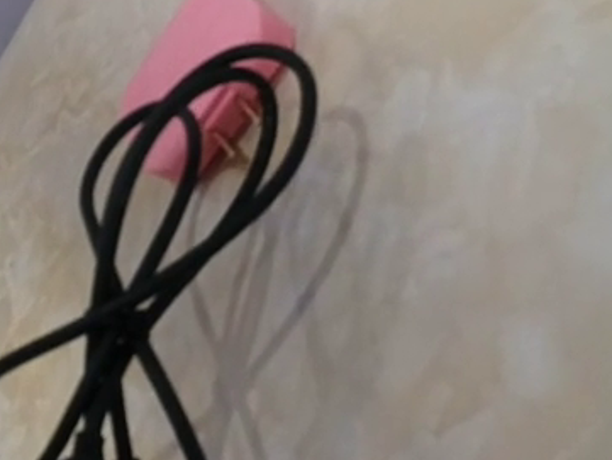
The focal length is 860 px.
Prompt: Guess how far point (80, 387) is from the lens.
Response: about 213 mm

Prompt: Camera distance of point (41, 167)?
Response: about 383 mm

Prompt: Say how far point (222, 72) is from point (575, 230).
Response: about 107 mm

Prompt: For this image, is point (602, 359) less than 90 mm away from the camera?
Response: no

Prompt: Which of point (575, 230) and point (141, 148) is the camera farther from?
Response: point (141, 148)

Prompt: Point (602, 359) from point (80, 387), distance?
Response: about 127 mm

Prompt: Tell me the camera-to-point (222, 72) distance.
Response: about 233 mm

